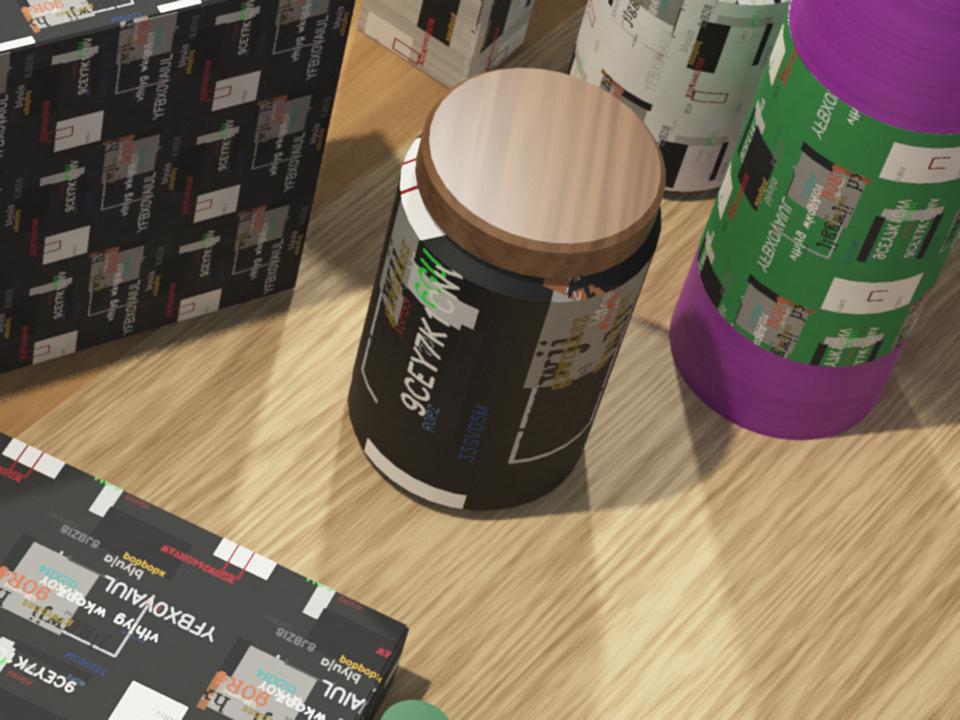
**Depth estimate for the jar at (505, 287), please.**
0.79 meters

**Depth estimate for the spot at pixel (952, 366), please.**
0.96 meters

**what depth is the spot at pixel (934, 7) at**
0.77 meters

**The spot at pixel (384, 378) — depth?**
0.85 meters

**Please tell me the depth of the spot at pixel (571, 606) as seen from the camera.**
0.86 meters

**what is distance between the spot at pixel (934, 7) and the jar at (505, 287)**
0.14 meters

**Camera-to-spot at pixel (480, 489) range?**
0.86 meters

